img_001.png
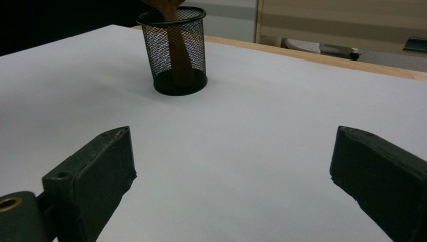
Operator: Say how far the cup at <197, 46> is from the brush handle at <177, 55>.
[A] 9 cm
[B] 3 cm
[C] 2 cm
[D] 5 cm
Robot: B
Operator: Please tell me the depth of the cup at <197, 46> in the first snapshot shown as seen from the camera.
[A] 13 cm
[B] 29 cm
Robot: B
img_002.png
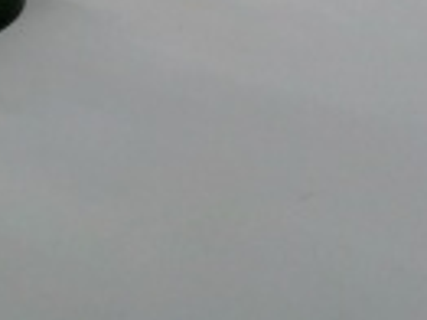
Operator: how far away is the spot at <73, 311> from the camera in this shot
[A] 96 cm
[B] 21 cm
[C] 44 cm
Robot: B
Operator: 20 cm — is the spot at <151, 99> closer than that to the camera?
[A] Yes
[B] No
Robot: B
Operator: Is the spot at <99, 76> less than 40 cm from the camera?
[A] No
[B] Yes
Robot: B
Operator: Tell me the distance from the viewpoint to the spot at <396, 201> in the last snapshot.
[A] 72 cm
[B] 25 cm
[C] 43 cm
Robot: B
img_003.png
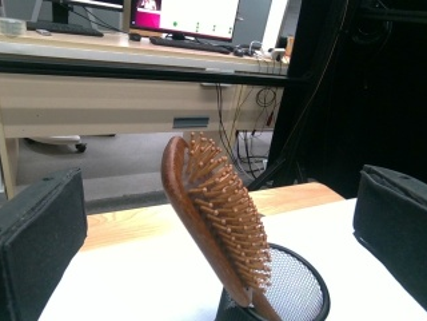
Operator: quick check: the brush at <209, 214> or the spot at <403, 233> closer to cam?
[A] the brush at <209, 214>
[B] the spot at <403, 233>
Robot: B
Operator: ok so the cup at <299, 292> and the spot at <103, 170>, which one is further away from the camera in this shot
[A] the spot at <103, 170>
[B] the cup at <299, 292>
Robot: A
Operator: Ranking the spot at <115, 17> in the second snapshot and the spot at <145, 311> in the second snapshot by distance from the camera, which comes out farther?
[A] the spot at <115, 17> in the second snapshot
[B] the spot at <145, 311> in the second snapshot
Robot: A
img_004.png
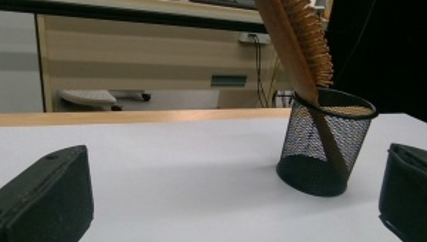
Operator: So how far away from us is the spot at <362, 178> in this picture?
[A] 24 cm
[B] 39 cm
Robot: B
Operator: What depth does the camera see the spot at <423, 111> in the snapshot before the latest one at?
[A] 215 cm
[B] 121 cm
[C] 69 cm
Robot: B
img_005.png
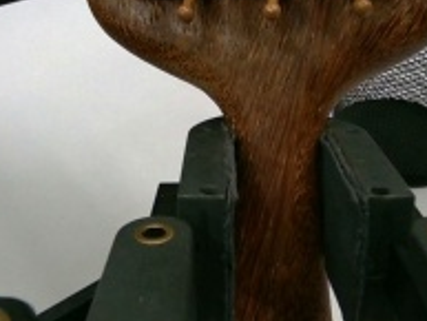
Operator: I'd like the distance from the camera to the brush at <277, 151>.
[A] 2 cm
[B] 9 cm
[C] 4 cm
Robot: B
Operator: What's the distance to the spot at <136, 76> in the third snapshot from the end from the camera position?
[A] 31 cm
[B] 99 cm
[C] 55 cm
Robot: B
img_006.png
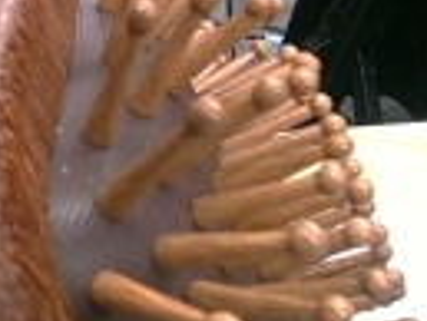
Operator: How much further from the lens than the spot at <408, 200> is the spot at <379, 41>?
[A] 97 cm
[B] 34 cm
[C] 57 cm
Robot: A
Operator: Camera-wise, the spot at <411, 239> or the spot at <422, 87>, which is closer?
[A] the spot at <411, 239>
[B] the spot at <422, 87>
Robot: A
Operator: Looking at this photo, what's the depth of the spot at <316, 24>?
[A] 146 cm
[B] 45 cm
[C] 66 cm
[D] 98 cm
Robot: A
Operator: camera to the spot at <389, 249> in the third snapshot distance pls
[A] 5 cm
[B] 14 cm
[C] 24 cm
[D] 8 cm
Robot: D
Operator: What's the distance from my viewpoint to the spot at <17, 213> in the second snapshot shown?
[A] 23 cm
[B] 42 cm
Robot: A
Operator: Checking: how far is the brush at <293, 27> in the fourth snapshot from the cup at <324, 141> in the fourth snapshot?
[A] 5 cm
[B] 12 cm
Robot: B
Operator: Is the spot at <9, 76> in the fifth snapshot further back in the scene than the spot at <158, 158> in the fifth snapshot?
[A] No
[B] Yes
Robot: B
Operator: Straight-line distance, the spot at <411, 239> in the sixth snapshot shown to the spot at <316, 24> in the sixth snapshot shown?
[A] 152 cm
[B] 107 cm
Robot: B
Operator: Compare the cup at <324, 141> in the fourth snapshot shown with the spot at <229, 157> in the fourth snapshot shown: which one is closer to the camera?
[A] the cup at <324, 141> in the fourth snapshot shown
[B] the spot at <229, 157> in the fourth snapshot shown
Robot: A
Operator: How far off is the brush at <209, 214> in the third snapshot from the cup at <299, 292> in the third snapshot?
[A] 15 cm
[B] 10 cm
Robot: A
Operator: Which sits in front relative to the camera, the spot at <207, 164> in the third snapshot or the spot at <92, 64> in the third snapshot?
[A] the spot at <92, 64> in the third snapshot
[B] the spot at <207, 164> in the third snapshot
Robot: B
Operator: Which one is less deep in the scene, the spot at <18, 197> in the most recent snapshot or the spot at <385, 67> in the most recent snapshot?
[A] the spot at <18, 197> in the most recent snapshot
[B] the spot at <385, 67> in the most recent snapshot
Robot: A
